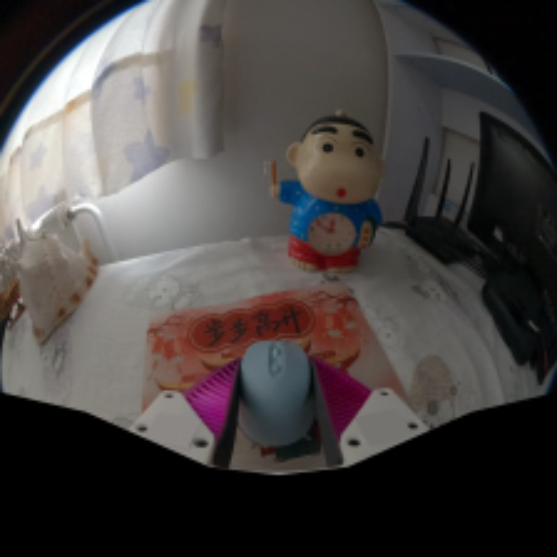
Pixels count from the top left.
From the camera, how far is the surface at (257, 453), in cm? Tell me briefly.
From the lens, the surface at (257, 453) is about 13.6 cm away.

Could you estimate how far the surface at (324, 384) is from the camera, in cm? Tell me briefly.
The surface at (324, 384) has a depth from the camera of 11.5 cm.

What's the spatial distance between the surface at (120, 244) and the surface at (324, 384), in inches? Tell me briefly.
The estimated distance from the surface at (324, 384) to the surface at (120, 244) is 25.5 in.

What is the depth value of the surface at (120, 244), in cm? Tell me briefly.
The depth of the surface at (120, 244) is 50.7 cm.

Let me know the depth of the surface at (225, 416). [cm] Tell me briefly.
Relative to the camera, the surface at (225, 416) sits at a depth of 8.1 cm.

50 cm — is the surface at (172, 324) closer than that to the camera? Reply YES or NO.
YES

